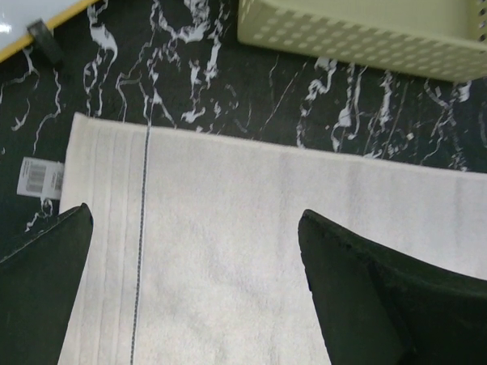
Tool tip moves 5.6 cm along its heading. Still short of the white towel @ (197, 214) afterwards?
Yes.
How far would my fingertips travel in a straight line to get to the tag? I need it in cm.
18.7 cm.
